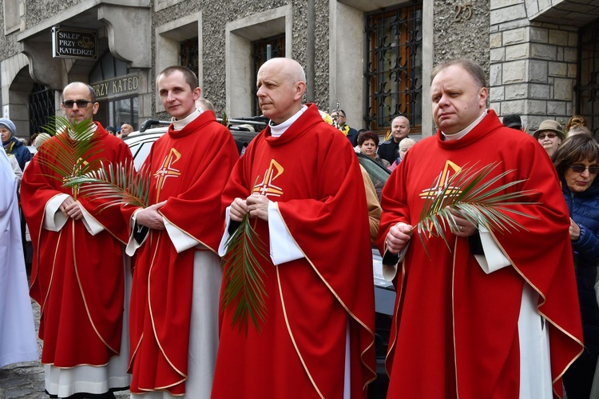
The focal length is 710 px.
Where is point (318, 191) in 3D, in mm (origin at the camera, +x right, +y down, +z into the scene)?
(95, -41, 3621)

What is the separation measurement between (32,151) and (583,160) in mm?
9440

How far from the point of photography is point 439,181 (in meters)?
3.26

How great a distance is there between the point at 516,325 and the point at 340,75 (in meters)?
9.59

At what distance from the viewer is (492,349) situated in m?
3.02

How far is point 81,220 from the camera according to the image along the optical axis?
4.82m

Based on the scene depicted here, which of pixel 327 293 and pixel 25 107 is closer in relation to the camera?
pixel 327 293

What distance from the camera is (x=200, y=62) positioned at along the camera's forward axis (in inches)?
632

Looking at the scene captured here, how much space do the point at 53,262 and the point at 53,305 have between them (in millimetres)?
299

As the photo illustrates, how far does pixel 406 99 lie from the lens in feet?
38.2

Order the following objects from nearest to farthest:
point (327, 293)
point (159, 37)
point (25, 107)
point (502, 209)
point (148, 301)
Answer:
point (502, 209), point (327, 293), point (148, 301), point (159, 37), point (25, 107)

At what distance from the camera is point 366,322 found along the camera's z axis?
11.6 feet

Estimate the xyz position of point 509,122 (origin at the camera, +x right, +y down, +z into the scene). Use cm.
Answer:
(203, -74, 688)

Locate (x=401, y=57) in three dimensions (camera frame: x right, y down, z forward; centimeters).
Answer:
(167, -232, 1167)

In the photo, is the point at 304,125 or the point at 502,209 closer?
the point at 502,209

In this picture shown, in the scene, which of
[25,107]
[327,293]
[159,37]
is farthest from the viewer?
[25,107]

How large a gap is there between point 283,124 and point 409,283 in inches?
41.7

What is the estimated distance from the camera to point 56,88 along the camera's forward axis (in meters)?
22.4

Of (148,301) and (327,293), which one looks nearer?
(327,293)

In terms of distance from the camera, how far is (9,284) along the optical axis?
581 centimetres

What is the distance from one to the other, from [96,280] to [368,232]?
2129 millimetres

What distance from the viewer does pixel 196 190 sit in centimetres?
415

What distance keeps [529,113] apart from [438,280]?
6502 mm
